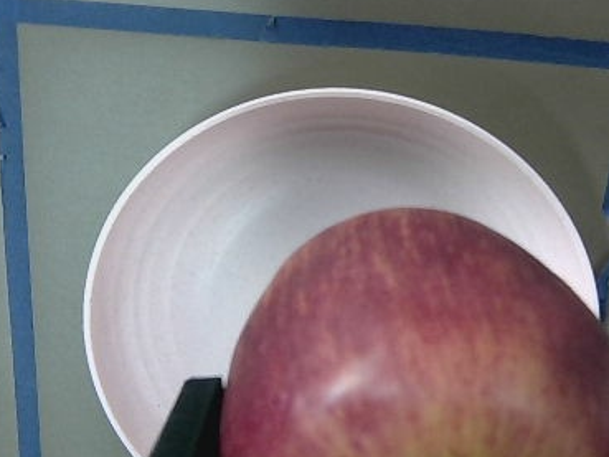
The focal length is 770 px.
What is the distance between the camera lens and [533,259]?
0.138 metres

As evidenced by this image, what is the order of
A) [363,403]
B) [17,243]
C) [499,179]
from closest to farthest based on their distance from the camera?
[363,403] < [499,179] < [17,243]

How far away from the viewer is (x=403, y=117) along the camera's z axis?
26.9 centimetres

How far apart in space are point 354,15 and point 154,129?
8.9 centimetres

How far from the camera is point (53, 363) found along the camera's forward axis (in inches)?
13.45

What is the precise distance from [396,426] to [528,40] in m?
0.208

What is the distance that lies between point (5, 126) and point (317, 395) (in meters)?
0.239

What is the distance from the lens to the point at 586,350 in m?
0.119

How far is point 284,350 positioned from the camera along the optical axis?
121 mm

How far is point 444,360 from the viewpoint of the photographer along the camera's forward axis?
0.111m

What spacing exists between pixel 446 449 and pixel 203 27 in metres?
0.219

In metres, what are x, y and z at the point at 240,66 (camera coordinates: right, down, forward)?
(-0.024, -0.061, 0.294)

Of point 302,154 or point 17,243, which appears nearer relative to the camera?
point 302,154

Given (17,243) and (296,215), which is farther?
(17,243)

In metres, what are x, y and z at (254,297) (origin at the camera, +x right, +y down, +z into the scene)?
(-0.020, 0.028, 0.317)

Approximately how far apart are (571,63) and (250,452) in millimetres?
215

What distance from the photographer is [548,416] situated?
0.110 meters

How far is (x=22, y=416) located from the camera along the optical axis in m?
0.352

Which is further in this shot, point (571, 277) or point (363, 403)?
point (571, 277)

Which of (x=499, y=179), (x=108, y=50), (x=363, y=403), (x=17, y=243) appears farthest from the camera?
(x=17, y=243)

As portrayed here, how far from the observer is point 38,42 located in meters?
0.299

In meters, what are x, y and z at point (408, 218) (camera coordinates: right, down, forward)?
(0.019, -0.002, 0.142)

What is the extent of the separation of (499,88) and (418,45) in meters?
0.034
